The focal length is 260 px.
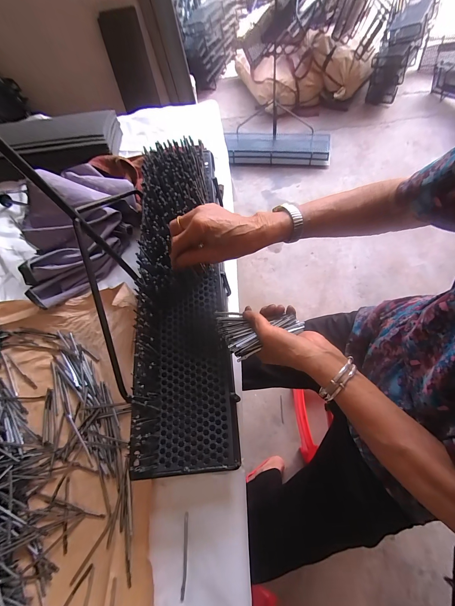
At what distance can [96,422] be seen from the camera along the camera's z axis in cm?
44.4

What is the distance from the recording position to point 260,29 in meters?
1.545

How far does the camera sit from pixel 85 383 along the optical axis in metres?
0.480

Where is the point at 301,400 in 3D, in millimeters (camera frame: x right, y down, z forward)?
(248, 332, 791)

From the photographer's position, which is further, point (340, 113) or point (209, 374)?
point (340, 113)

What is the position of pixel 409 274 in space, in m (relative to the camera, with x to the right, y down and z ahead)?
(0.835, -0.118, 1.119)

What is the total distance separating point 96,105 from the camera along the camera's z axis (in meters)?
2.048

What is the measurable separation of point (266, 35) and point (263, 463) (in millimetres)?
2153

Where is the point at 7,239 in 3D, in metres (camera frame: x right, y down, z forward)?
(-0.516, -0.138, 0.683)

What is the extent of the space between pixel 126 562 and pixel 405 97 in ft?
7.657

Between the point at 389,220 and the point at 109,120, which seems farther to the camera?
the point at 109,120

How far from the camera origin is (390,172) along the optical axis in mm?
1509

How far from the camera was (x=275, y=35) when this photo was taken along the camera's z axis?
1.621m

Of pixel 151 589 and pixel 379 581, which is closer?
pixel 151 589

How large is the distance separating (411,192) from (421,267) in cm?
100.4

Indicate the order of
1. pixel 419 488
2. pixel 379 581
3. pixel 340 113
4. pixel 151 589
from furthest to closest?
1. pixel 340 113
2. pixel 379 581
3. pixel 151 589
4. pixel 419 488

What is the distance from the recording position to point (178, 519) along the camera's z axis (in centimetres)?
35.5

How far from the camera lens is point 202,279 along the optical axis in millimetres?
450

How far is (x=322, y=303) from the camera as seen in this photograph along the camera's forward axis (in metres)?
1.204

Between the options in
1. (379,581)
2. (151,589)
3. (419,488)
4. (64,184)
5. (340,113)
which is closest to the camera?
(419,488)

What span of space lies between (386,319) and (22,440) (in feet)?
2.204

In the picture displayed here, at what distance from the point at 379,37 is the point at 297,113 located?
1.603ft

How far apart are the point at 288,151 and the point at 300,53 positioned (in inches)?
21.12
